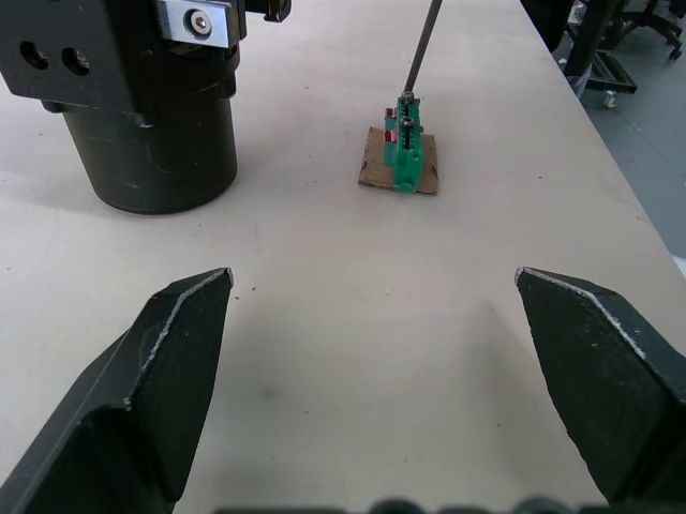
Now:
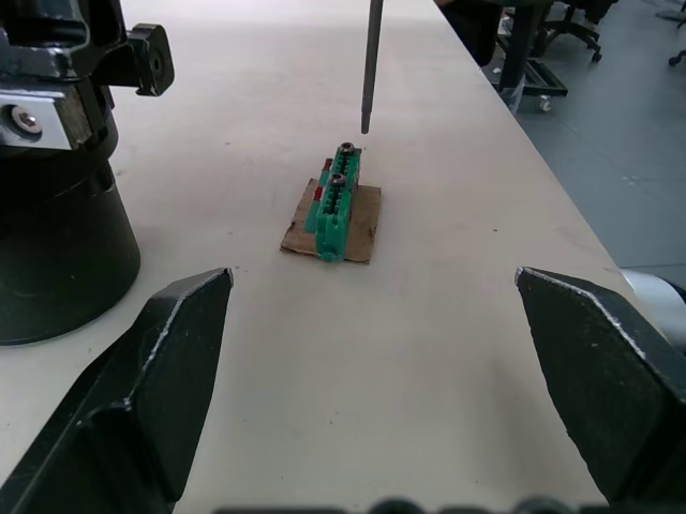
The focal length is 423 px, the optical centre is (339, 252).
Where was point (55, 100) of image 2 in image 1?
[226, 7]
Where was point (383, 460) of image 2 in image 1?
[428, 322]
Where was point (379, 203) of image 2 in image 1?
[435, 148]
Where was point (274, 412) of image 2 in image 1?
[345, 280]
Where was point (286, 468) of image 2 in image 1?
[354, 316]
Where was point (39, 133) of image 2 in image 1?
[207, 34]
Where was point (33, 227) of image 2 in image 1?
[180, 114]
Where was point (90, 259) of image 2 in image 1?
[209, 152]
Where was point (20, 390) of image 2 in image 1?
[153, 243]
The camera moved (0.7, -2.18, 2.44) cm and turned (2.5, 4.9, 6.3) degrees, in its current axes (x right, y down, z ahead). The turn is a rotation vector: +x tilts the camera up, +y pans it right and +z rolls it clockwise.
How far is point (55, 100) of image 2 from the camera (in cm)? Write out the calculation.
In image 1: (226, 7)
Lens distortion: small
With the camera's turn undone = (226, 7) rotated by (-2.5, -4.9, -6.3) degrees = (164, 40)
Shift in x = 164 - 55 = 109 px
Pixels from centre = 164 - 339 = -175 px
Depth = (focal length * move right - pixels from centre * move ahead) / shift = (423 * 0.7 - (-175) * 2.44) / 109 = (296.1 - (-427)) / 109 = 723.1 / 109 = 6.6 cm
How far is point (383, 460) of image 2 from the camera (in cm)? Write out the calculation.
In image 1: (428, 322)
Lens distortion: small
With the camera's turn undone = (428, 322) rotated by (-2.5, -4.9, -6.3) degrees = (399, 332)
Shift in y = 332 - 460 = -128 px
Pixels from centre = 332 - 252 = 80 px
Depth = (focal length * move down - pixels from centre * move ahead) / shift = (423 * (-2.18) - 80 * 2.44) / (-128) = (-922.14 - 195.2) / (-128) = -1117.34 / (-128) = 8.7 cm
